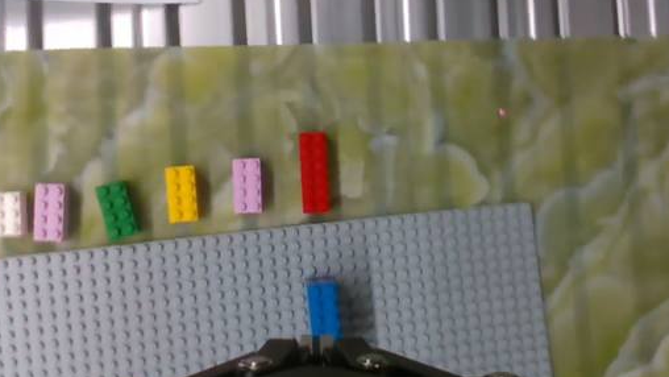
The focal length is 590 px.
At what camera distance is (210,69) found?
1.157 ft

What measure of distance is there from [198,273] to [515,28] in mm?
241

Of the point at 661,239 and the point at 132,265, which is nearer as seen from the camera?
the point at 132,265

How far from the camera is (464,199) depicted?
360 millimetres

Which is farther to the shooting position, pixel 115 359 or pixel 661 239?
pixel 661 239

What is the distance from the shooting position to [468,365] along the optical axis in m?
0.354

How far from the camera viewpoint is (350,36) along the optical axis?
360 mm

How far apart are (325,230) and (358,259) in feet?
0.085

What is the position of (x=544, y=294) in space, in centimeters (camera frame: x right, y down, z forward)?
(12.6, 6.4, 36.1)

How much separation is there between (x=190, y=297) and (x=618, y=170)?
0.268 metres

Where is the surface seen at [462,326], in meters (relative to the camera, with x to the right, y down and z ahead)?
(0.076, 0.082, 0.355)

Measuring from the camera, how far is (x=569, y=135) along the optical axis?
1.198 ft

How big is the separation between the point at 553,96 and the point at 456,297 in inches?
5.33

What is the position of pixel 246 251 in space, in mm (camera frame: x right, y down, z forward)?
(-52, 37, 349)

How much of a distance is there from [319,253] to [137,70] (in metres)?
0.152

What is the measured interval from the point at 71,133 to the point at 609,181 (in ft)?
1.057

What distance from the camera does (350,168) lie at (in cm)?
35.6

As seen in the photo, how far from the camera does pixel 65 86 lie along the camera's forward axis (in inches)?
13.66

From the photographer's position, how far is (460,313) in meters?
0.355

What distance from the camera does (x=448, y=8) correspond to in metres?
0.364
